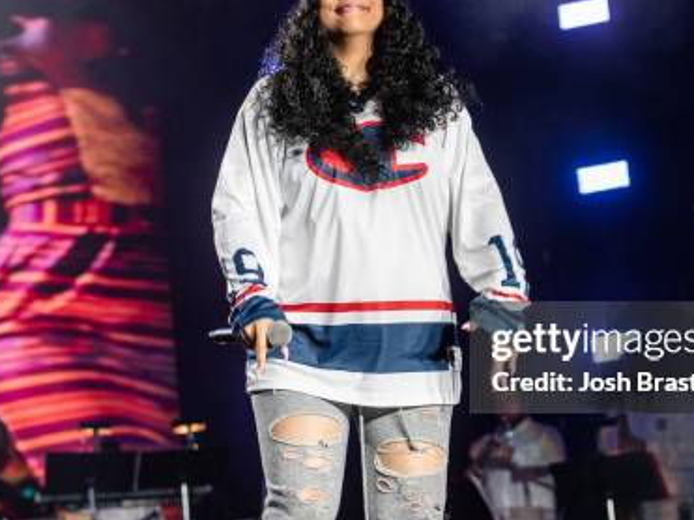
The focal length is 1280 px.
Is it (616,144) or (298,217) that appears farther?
(616,144)

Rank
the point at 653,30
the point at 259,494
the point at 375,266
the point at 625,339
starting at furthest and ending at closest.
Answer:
1. the point at 259,494
2. the point at 653,30
3. the point at 625,339
4. the point at 375,266

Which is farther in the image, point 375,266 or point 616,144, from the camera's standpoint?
point 616,144

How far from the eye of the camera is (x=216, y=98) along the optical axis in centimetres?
776

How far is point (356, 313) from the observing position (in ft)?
7.67

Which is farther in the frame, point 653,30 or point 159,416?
point 159,416

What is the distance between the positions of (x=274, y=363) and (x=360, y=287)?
211mm

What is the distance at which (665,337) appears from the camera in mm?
5423

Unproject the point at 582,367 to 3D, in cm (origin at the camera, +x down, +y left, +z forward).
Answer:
(42, -91, 494)

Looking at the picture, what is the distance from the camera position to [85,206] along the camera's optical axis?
7797 mm

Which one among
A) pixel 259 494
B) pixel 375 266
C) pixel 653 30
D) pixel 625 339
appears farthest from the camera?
pixel 259 494

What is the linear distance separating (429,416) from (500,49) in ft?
15.2

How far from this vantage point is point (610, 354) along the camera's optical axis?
489 cm

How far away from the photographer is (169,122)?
7816 mm

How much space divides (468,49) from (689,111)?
1217mm

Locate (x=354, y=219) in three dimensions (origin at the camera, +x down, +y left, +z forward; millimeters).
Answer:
(-75, -14, 2382)

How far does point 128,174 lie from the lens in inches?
308

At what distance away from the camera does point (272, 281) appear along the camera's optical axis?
2377 millimetres

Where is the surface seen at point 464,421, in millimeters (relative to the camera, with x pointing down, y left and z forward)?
(890, -648, 7049)

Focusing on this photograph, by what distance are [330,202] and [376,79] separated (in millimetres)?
320

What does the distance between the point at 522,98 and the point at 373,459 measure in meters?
4.59

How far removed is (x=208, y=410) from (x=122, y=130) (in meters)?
1.79

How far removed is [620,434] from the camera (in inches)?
259
